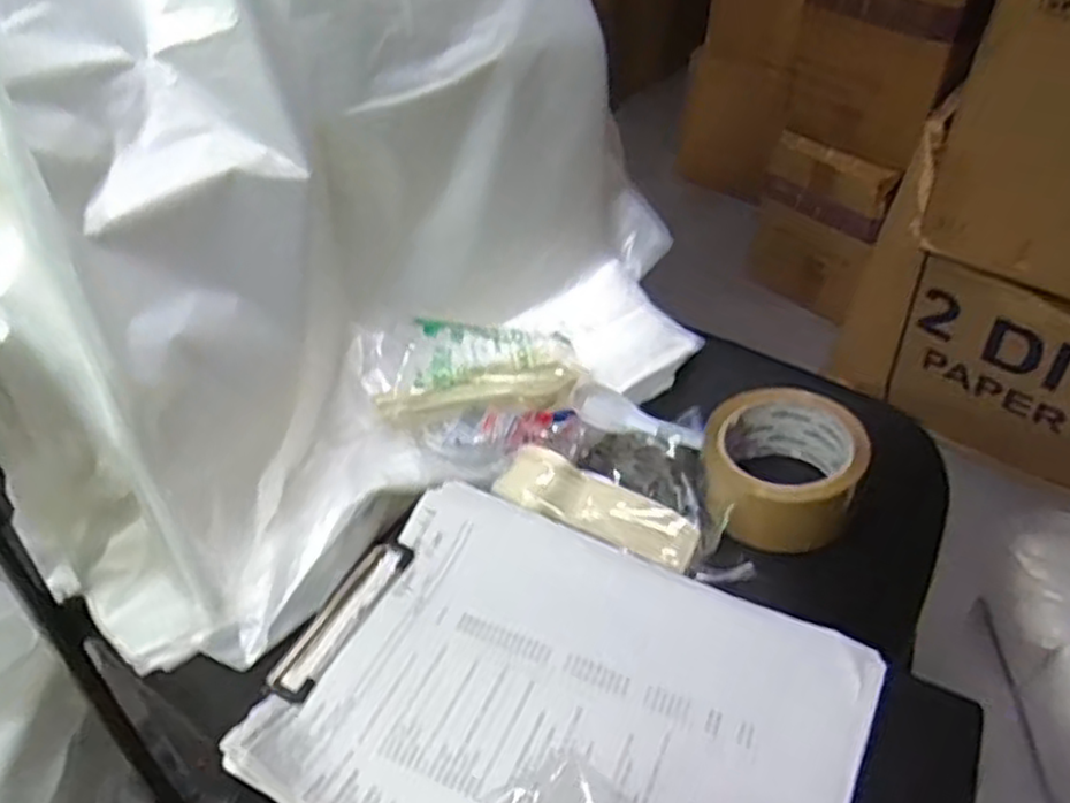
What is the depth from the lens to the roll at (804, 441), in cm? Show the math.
Opposite edges: (701, 459), (871, 459)
Actual size parallel to the image plane ≈ 10.8 cm
Size in the image = 871 - 701 = 170 px
Focal length ≈ 840 px
Distance from the camera = focal length × actual size / size in the image = 840 × 10.8 / 170 = 53.4 cm
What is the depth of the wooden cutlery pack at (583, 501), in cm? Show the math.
Opposite edges: (509, 465), (694, 555)
Actual size parallel to the image plane ≈ 13.5 cm
Size in the image = √((694 - 509)² + (555 - 465)²) = 206 px
Distance from the camera = focal length × actual size / size in the image = 840 × 13.5 / 206 = 55.0 cm
